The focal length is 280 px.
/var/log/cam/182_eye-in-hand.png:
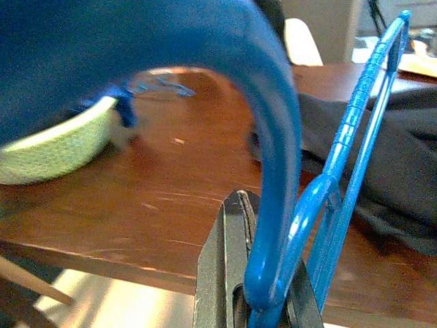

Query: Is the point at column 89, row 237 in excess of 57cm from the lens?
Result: Nope
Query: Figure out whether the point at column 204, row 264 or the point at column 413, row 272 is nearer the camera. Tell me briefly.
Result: That would be the point at column 204, row 264.
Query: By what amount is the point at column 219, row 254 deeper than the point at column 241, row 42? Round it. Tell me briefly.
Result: That's about 3cm.
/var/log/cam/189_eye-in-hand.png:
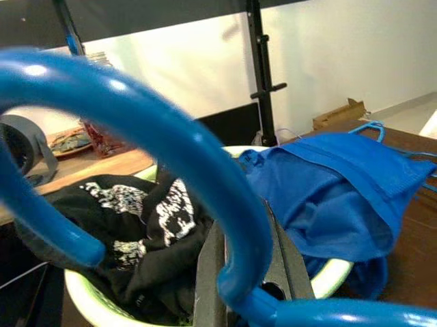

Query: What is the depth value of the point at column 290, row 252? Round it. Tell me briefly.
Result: Close to 8cm.
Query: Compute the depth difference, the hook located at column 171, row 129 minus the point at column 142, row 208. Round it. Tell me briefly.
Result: Just about -26cm.
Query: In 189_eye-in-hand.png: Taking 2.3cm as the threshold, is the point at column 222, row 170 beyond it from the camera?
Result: Yep
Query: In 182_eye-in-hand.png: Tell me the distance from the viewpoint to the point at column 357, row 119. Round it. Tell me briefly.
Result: Roughly 12cm from the viewpoint.
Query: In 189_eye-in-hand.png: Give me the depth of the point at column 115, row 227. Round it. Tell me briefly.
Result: The camera is 30cm from the point at column 115, row 227.
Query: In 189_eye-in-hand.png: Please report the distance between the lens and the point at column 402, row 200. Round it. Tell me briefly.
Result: Somewhere near 23cm.
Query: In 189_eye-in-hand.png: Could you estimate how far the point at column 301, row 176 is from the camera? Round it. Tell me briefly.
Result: Maybe 26cm.
